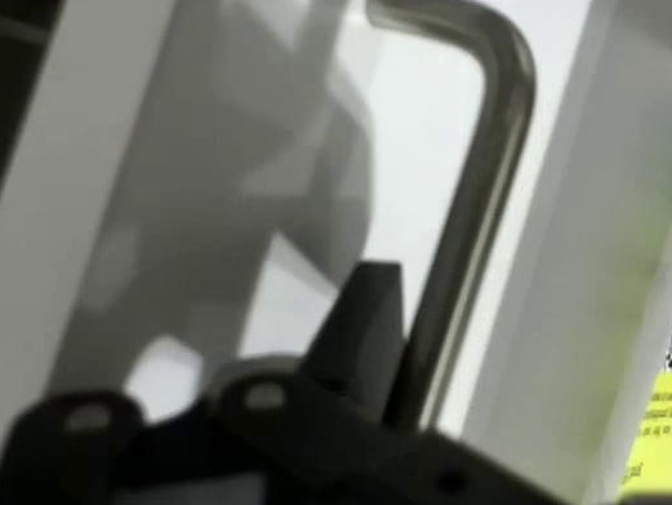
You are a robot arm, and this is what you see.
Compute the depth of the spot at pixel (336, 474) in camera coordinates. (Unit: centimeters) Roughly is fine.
10 centimeters

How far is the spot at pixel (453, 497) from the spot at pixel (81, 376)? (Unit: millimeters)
74 millimeters

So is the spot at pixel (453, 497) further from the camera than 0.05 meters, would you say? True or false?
true

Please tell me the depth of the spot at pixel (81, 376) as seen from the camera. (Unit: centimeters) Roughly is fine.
15 centimeters

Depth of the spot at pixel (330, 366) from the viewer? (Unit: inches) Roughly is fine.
5 inches

